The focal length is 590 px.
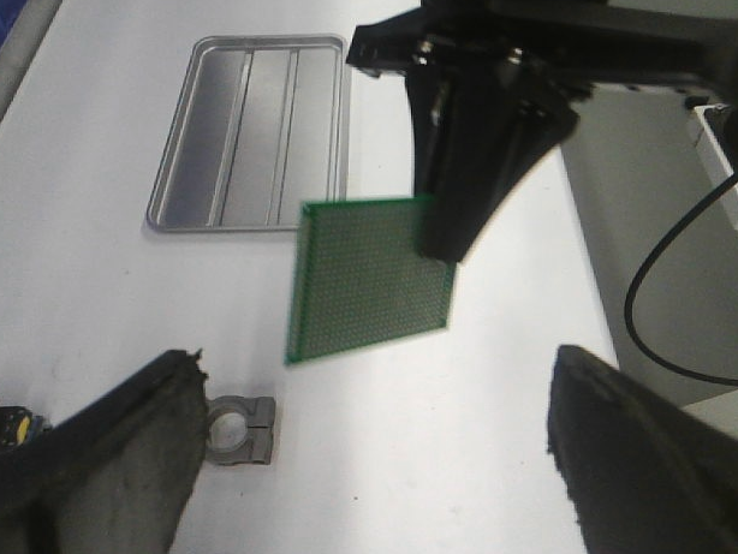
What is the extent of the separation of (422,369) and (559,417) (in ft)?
0.923

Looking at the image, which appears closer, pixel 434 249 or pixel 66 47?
pixel 434 249

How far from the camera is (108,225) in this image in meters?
0.457

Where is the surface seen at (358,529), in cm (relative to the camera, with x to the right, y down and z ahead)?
(-0.6, 13.9, 33.5)

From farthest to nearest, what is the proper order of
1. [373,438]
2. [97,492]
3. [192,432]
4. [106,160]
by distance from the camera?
[106,160], [373,438], [192,432], [97,492]

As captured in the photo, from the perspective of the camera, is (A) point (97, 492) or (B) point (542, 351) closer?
(A) point (97, 492)

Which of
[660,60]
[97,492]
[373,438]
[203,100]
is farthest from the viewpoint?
[203,100]

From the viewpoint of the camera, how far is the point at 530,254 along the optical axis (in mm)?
426

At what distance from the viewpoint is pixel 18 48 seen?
1.802 feet

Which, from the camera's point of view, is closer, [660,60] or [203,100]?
[660,60]

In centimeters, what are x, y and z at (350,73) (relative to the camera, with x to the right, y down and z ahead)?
(-1.7, -18.9, 54.2)

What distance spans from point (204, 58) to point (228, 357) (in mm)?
317

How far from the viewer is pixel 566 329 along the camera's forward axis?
39.4 cm

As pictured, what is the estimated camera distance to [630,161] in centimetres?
158.4

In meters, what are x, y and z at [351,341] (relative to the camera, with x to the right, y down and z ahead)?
(-0.007, 0.024, 0.224)

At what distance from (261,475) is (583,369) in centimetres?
29.2

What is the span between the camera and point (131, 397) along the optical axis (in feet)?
0.289

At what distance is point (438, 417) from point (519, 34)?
0.238 meters

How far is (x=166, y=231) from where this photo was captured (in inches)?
17.51

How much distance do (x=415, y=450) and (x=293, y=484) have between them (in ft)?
0.241

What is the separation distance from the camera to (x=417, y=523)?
13.20 inches

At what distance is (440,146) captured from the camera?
21.9 centimetres

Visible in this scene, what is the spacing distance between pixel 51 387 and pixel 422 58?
31.8cm
